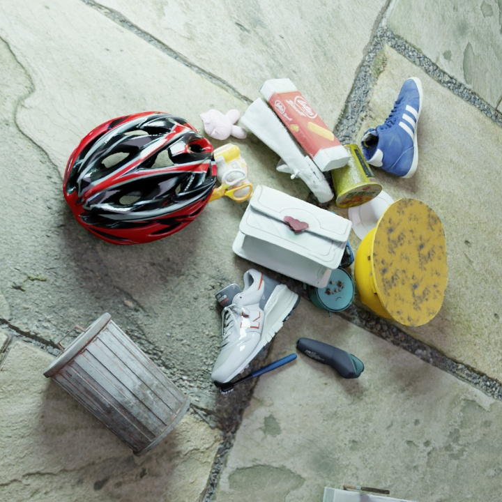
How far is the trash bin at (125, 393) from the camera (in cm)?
100.4
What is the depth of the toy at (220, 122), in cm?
123.9
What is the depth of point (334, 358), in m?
1.214
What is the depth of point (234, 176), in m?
1.185
